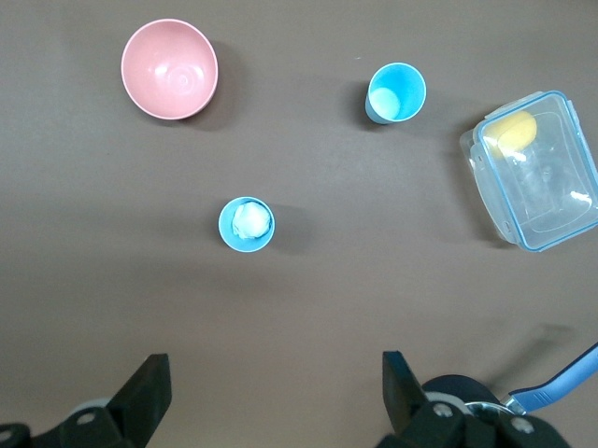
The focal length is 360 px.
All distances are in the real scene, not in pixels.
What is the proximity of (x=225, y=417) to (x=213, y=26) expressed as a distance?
2.079 ft

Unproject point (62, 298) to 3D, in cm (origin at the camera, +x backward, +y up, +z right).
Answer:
(-58.9, -12.0, -39.3)

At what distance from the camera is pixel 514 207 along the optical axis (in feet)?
1.666

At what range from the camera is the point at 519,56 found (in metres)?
0.547

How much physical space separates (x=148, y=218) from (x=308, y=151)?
0.908 ft

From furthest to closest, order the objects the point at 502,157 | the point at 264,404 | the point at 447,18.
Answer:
the point at 264,404 > the point at 447,18 > the point at 502,157

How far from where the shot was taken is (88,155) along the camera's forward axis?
0.564 m

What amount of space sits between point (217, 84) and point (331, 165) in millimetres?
215

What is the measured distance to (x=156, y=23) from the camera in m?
0.491

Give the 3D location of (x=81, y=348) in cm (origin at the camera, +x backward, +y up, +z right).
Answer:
(-59.9, -20.6, -36.7)

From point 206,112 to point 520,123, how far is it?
460 mm

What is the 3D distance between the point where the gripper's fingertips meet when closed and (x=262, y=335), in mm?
453

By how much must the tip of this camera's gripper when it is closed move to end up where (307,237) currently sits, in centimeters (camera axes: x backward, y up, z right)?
(-41.5, 4.1, 2.1)

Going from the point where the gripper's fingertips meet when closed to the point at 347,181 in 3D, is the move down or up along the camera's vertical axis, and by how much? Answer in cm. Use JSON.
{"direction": "up", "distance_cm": 12.9}

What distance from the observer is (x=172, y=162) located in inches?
22.28

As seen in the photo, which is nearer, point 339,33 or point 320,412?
point 339,33

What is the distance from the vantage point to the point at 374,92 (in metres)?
0.547

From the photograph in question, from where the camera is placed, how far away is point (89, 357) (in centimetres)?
60.1

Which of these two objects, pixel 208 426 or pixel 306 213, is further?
pixel 208 426

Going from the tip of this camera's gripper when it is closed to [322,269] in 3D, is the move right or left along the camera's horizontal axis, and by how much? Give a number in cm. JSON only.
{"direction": "right", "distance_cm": 4.5}

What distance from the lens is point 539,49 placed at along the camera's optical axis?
0.546 meters

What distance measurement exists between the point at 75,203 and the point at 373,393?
0.579 metres

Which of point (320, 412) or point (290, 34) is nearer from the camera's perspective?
point (290, 34)

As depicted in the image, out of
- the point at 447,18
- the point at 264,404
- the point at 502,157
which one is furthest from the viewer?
the point at 264,404

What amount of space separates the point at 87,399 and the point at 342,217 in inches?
20.83

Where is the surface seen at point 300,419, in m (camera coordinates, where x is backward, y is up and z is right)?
(-0.613, -0.331, -0.002)

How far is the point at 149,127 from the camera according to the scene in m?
0.560
